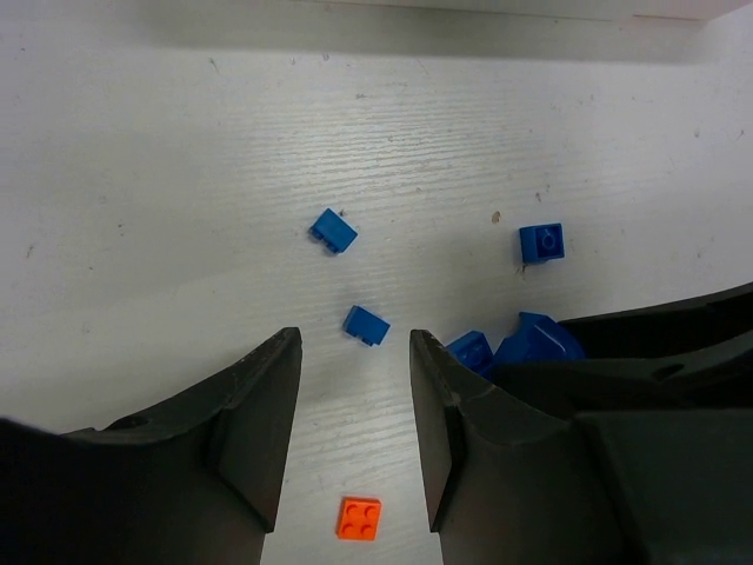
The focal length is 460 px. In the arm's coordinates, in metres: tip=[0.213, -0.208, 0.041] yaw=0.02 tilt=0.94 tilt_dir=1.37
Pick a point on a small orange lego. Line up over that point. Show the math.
Small orange lego: at (359, 512)
Going straight down, the gripper lands at: (337, 331)
Gap right in the picture ≈ 0.009 m
Gap up in the picture ≈ -0.075 m
Picture right, in the arm's axes = (cos(yaw), sin(yaw)) = (cos(0.02), sin(0.02)) = (1.000, 0.020)
Picture up, in the arm's axes = (-sin(yaw), cos(yaw)) = (-0.020, 1.000)
Move = gap right · picture right + gap up · picture up = 0.009 · (1.000, 0.020) + (-0.075) · (-0.020, 1.000) = (0.010, -0.075) m
New position = tip + move = (0.213, -0.208) + (0.010, -0.075) = (0.223, -0.283) m
Distance to move = √(0.010² + (-0.075)²) = 0.076 m
Lined up before moving (within 0.02 m)? 0.076 ≥ 0.02, so no
